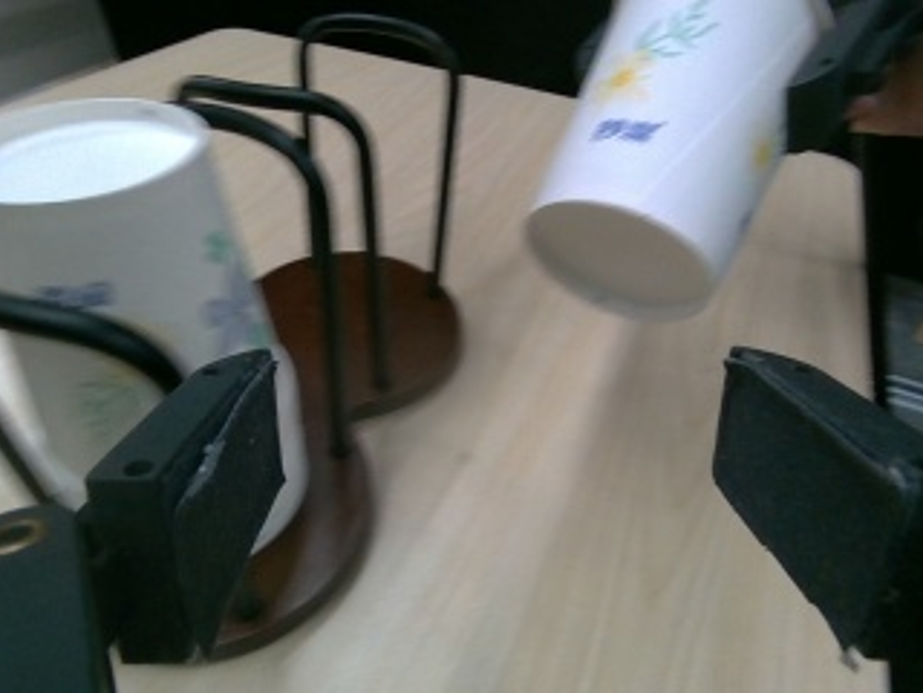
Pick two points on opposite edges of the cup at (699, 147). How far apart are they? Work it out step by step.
True size ≈ 5.3 cm
Endpoints: (581, 98), (769, 177)
Apparent size = √((769 − 581)² + (177 − 98)²) = 204 px
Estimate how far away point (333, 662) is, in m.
0.186
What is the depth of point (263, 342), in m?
0.170
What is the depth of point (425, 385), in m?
0.264
